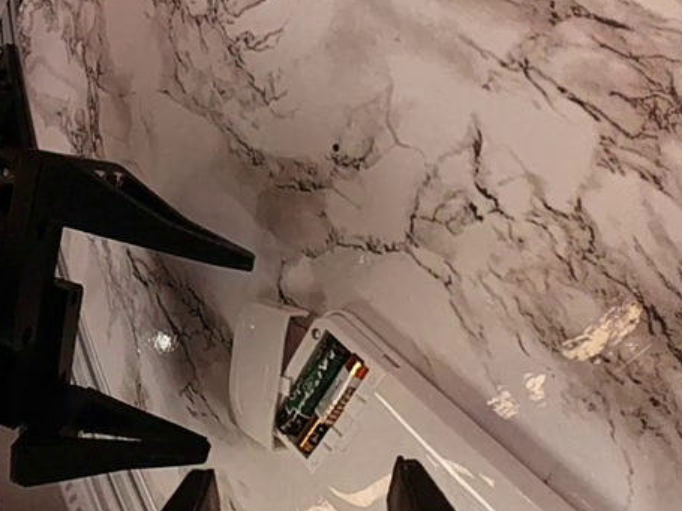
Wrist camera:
Which sits closer to the camera, pixel (329,391) or pixel (231,451), in this frame? Pixel (329,391)
which is nearer, pixel (667,191) or pixel (279,367) Pixel (667,191)
Please tell me the depth of pixel (72,131) as seen from the camera. 33.4 centimeters
Is pixel (681,68) more in the foreground than pixel (338,370)? Yep
Pixel (329,391) and pixel (72,131): distance? 28.5 centimeters
